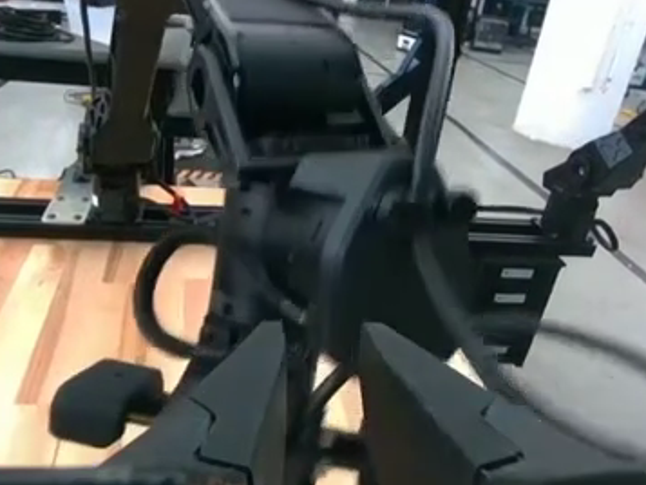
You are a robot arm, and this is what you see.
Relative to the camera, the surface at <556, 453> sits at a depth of 6.3 centimeters.
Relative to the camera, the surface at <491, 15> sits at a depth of 599.0 centimeters.
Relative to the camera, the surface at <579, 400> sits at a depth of 200.0 centimeters.
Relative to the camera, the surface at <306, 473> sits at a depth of 26.5 centimeters.
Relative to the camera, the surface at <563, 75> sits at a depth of 415.2 centimeters.
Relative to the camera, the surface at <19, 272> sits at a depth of 59.7 centimeters.
